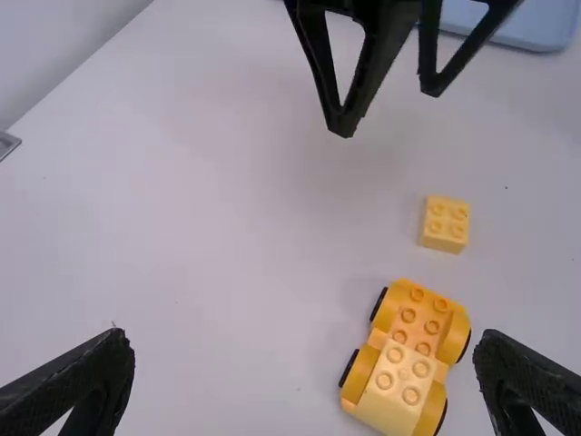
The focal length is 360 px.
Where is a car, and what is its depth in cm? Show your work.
Position in the image: (407, 359)
Endpoints: (365, 342), (446, 381)
Apparent size = √((446 − 365)² + (381 − 342)²) = 90 px
Real size ≈ 5.3 cm
Distance from the camera = focal length × real size / apparent size = 360 × 5.3 / 90 = 21.2 cm
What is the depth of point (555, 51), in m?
0.39
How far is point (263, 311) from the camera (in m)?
0.26
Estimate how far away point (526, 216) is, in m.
0.29
